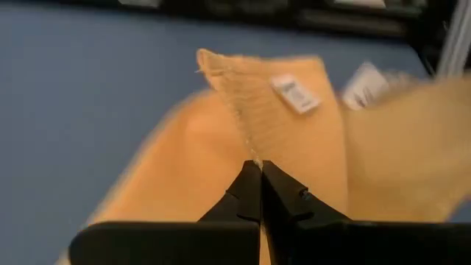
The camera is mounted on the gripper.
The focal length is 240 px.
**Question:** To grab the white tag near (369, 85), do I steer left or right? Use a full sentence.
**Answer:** To grasp the white tag near (369, 85), the jaws have to slide right.

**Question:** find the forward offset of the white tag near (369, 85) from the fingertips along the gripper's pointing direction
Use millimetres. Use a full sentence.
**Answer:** Only counting the approach direction, the white tag near (369, 85) is forward of the fingertip plane by 221mm.

